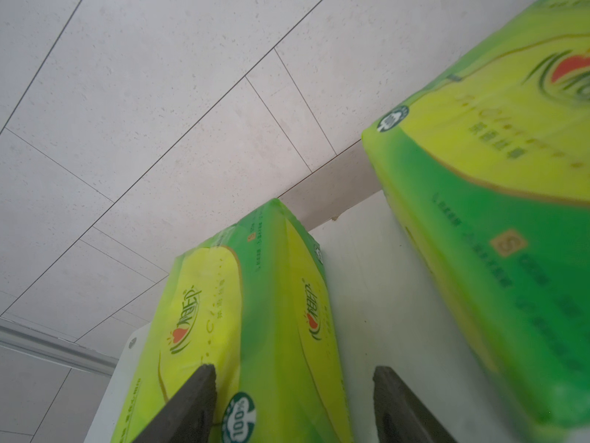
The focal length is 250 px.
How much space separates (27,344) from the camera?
48.6 centimetres

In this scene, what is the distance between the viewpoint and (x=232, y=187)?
1.097 ft

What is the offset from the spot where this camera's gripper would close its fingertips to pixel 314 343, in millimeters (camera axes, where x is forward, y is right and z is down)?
(23, 10, -1)

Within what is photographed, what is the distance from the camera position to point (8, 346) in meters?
0.475

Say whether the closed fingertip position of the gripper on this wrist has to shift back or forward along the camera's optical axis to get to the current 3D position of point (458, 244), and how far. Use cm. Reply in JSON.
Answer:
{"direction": "back", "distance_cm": 2.3}

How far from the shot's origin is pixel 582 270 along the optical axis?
0.050 metres

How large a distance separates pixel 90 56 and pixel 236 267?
10.16 inches

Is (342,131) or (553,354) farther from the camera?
(342,131)

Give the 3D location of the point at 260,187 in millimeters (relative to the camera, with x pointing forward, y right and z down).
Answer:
(338, -47, -41)

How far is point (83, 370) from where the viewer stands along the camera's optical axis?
0.550 m

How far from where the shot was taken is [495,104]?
87mm

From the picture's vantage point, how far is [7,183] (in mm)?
307

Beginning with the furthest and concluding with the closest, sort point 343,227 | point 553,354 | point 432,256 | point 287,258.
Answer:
point 343,227 > point 287,258 > point 432,256 > point 553,354

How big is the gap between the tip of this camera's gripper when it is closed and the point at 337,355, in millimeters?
50

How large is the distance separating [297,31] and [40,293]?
0.571m

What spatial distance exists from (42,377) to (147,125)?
585 millimetres

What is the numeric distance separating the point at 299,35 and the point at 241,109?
88mm

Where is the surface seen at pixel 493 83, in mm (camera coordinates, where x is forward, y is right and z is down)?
(93, 72, -46)

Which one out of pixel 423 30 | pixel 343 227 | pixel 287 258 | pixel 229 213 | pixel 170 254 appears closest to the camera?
pixel 287 258

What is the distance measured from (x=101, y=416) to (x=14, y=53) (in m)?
0.337

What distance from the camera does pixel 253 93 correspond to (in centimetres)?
27.1

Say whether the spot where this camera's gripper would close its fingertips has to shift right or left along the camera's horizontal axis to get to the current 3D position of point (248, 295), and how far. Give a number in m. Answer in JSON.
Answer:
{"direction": "left", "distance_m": 0.021}

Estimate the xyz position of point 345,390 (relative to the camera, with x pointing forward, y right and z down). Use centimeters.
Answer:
(12.7, 2.7, 8.3)

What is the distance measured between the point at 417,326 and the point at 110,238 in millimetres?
419

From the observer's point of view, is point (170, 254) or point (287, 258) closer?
point (287, 258)

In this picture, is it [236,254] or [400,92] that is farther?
[400,92]

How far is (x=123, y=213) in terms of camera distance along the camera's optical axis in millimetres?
344
